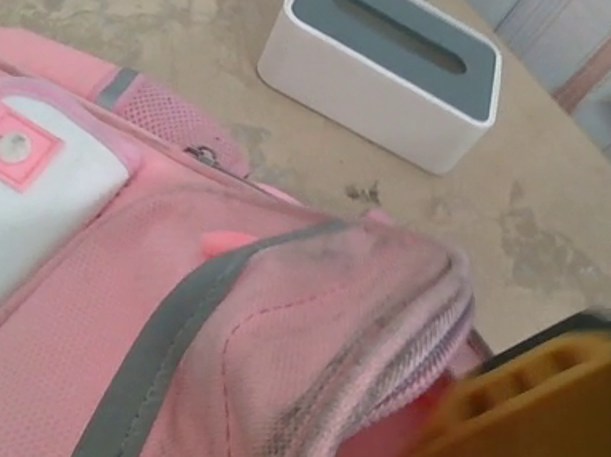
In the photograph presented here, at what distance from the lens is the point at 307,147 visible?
0.47 m

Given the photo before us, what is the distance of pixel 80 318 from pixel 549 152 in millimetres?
520

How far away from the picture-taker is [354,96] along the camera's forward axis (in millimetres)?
478

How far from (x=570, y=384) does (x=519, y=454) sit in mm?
22

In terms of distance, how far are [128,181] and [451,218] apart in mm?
307

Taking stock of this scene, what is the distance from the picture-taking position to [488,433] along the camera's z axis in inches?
6.08

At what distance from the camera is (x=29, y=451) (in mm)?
172

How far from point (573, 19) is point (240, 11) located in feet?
1.28

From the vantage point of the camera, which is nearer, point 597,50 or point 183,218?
point 183,218

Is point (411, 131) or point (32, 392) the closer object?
point (32, 392)

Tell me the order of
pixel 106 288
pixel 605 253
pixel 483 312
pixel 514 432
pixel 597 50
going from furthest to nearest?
pixel 597 50, pixel 605 253, pixel 483 312, pixel 106 288, pixel 514 432

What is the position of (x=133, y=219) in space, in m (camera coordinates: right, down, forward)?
(-0.065, -0.003, 0.235)

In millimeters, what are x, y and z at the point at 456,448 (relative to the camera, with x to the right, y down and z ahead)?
(38, 55, 154)

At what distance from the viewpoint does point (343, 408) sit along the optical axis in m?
0.08

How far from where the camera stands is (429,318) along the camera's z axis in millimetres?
92

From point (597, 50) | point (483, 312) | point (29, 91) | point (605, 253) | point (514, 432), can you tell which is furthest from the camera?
point (597, 50)

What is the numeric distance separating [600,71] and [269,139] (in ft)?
1.42

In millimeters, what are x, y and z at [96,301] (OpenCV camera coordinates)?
(-72, 25, 210)

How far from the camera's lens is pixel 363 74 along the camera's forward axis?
463 millimetres

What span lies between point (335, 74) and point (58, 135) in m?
0.26

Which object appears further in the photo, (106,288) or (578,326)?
(106,288)

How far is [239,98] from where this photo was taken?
1.548 feet

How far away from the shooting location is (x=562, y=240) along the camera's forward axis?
541 millimetres
